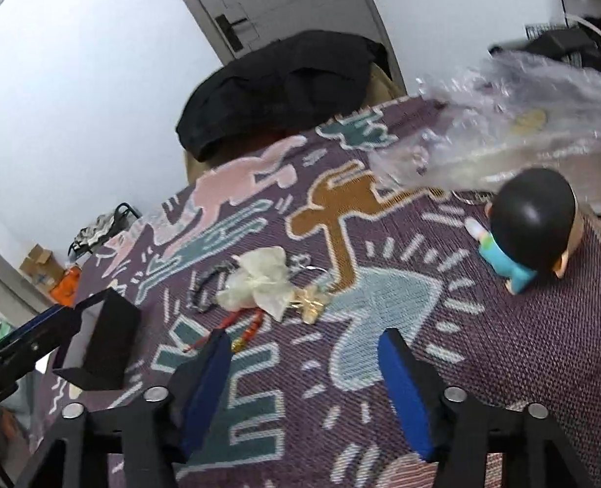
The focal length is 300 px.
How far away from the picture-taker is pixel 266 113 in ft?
2.037

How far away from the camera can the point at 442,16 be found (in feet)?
2.555

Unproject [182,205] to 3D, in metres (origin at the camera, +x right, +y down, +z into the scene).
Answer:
(-0.205, -0.068, 0.496)

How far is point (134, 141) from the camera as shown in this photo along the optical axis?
5.099 feet

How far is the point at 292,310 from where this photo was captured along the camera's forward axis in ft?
0.838

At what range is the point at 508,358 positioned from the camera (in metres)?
0.148

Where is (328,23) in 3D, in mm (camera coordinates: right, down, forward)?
(148, -1177, 1295)

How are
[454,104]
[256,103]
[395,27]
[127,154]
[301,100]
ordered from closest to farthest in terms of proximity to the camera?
[454,104], [301,100], [256,103], [395,27], [127,154]

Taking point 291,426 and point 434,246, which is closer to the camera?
point 291,426

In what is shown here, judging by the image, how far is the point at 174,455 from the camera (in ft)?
0.193

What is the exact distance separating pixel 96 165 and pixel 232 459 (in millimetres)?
2005

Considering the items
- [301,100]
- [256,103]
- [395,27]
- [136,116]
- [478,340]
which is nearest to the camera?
[478,340]

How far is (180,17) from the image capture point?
45.34 inches

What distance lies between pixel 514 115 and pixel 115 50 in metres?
1.821

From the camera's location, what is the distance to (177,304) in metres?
0.335

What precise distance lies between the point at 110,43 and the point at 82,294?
4.912 feet

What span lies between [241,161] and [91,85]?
1575 millimetres

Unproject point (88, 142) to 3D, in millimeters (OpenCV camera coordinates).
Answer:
(-1321, -649, 1475)

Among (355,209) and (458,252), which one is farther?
(355,209)

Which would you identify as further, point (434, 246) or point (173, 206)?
point (173, 206)

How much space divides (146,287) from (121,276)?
108mm

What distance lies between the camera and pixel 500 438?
5.5cm

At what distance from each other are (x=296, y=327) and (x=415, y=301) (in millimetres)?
99
